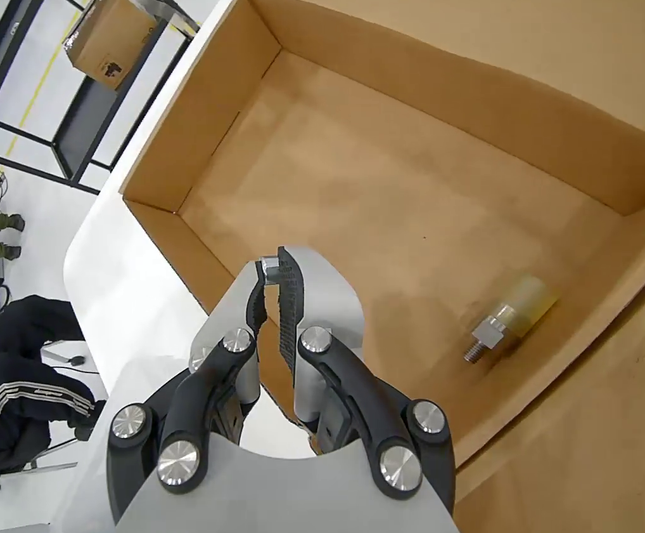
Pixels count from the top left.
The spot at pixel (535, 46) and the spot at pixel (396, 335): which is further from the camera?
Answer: spot at pixel (396, 335)
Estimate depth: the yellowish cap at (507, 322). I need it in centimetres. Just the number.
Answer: 16.8
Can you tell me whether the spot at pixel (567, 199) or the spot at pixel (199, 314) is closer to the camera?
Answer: spot at pixel (567, 199)
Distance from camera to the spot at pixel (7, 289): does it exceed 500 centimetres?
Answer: Nope.
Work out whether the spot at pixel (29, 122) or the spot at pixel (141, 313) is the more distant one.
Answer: spot at pixel (29, 122)
